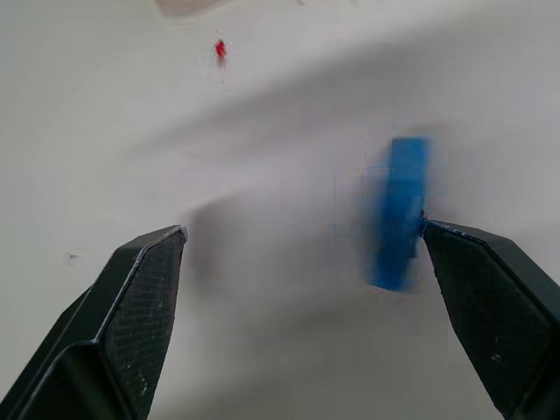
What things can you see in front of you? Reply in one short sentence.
I can see a blurry blue block-like object and a small red mark on a pale surface, with my two dark gripper fingers at the edges.
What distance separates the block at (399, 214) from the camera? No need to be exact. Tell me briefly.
Depth: 105 millimetres.
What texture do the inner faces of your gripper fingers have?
A fine, grid-like texture
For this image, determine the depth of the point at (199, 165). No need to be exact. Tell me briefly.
Close to 120 millimetres.
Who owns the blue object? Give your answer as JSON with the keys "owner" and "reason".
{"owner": null, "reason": "I can't tell who owns it from the photo."}
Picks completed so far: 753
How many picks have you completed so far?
753 picks
